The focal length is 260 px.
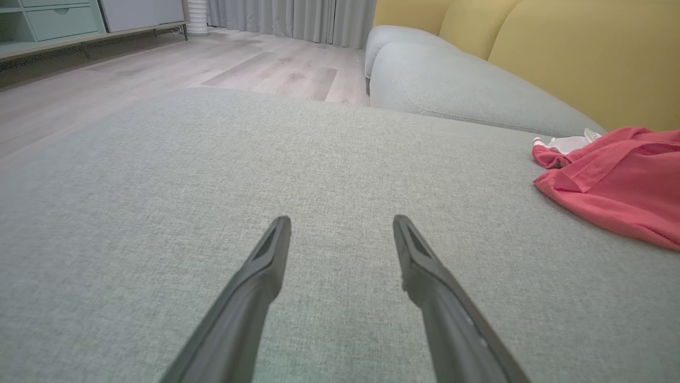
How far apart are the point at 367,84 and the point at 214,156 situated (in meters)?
1.713

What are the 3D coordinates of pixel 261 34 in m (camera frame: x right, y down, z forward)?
(-0.982, -2.110, 3.194)

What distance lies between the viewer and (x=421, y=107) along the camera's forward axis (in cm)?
58.8

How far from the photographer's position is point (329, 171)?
228 millimetres

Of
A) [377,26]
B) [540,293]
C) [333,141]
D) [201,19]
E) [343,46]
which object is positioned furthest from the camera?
[343,46]

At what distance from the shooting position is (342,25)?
3125mm

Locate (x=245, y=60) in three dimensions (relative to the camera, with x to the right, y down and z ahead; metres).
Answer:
(-0.750, -1.133, 2.036)

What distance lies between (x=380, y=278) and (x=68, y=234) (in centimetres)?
19.7

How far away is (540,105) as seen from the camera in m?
0.629

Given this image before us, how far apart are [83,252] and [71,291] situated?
26mm

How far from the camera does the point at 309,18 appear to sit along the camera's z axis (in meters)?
3.105

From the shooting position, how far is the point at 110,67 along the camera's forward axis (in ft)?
5.029

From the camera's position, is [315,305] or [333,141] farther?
[333,141]

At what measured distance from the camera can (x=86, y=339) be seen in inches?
4.62

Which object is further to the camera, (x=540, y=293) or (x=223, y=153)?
(x=223, y=153)

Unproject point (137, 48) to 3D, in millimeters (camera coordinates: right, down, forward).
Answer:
(-1586, -1210, 1952)

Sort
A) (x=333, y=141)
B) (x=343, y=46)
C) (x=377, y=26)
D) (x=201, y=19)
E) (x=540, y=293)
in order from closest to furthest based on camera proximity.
1. (x=540, y=293)
2. (x=333, y=141)
3. (x=377, y=26)
4. (x=201, y=19)
5. (x=343, y=46)

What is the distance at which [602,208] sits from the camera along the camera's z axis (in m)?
0.209

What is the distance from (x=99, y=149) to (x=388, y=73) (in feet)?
2.961

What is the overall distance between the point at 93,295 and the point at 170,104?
0.278 m

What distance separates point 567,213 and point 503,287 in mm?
120

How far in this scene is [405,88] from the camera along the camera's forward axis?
0.690 m

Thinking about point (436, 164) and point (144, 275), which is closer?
point (144, 275)
